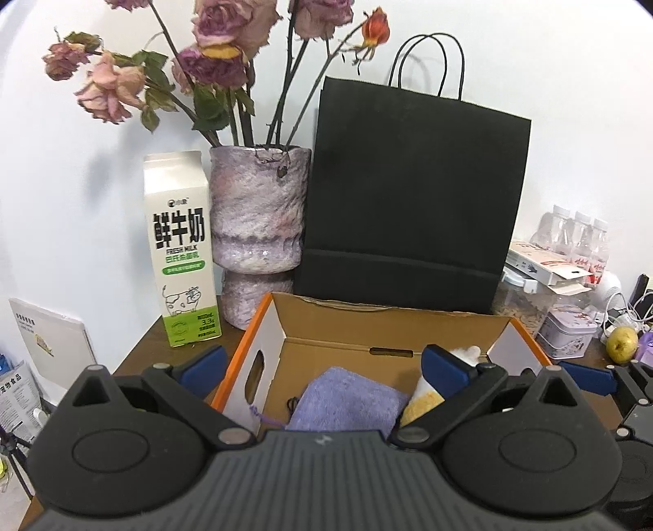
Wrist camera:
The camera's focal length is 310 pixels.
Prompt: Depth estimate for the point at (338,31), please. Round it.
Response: about 0.34 m

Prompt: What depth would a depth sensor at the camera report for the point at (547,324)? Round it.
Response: about 0.40 m

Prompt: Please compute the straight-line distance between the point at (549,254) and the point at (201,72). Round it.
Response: about 0.50 m

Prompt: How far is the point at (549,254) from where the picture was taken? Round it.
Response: about 0.38 m

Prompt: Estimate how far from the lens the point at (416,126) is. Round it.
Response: about 0.30 m

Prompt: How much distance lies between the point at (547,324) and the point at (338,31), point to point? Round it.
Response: about 0.55 m

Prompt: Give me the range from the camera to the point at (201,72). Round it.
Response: about 0.21 m

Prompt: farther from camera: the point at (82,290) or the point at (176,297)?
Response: the point at (82,290)

